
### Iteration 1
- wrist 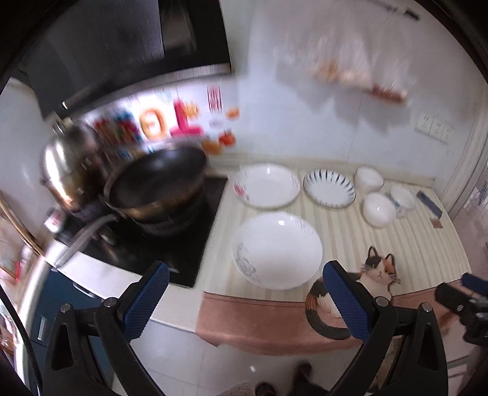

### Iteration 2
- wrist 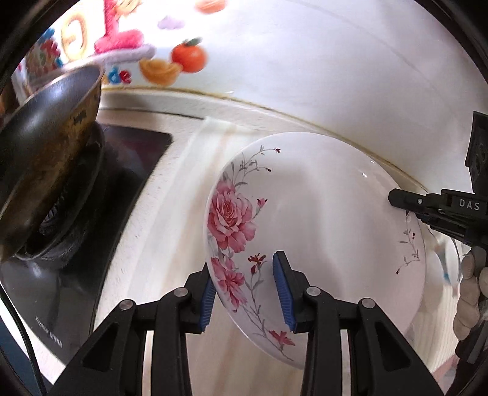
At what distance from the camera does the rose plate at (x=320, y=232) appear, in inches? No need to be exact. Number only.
6
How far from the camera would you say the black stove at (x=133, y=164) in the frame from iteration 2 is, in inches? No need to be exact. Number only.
9
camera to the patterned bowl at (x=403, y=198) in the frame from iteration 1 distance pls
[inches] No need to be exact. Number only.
19
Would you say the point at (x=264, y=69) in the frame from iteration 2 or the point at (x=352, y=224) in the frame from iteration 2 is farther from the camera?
point at (x=264, y=69) in the frame from iteration 2
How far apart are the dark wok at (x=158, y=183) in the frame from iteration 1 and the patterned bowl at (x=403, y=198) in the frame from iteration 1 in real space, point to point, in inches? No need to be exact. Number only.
32
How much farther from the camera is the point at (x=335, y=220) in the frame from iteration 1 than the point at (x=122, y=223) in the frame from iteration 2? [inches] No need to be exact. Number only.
11
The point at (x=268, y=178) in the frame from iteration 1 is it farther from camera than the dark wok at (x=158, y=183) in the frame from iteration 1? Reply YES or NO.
YES
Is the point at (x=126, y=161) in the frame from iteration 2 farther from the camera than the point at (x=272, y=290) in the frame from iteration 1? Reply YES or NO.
NO
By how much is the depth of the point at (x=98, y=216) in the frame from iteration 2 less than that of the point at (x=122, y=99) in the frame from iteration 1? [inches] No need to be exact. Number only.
12
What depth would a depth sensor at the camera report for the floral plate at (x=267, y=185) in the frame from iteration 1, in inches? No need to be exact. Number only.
23
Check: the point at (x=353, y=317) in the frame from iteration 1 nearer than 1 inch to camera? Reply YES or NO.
NO
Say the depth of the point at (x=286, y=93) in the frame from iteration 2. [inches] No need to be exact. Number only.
10
